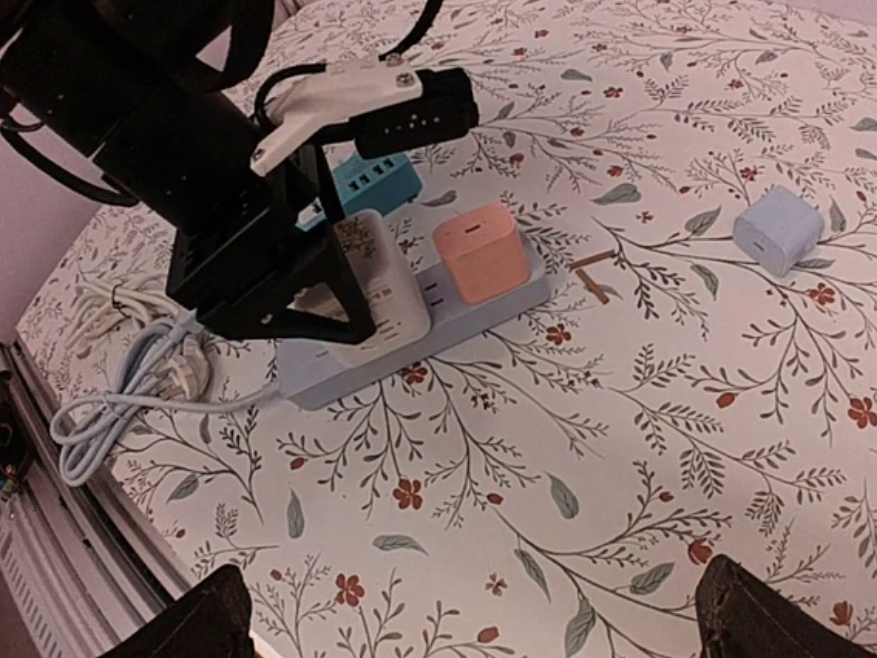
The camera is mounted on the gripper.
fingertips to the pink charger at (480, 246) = 7.7 inches
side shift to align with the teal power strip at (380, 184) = Left by 2.5 inches
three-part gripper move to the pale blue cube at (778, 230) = Right by 7.0 inches / up by 1.1 inches / forward by 7.8 inches
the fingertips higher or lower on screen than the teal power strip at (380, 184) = Lower
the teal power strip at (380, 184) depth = 14.9 inches
